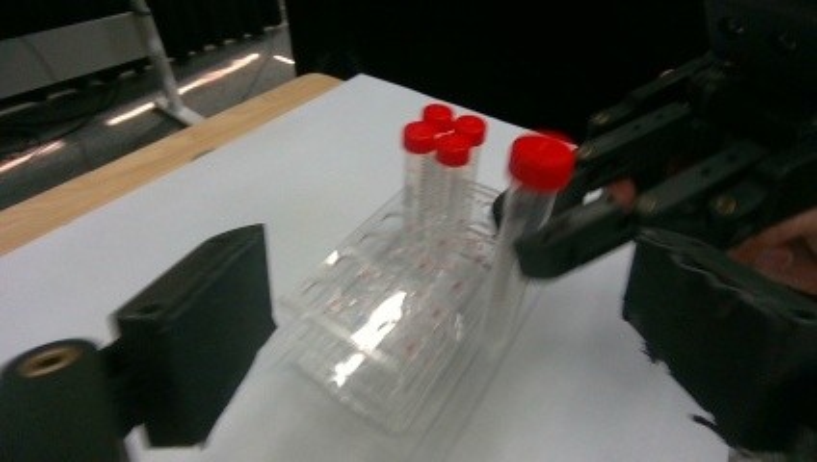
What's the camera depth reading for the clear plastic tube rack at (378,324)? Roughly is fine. 215 millimeters
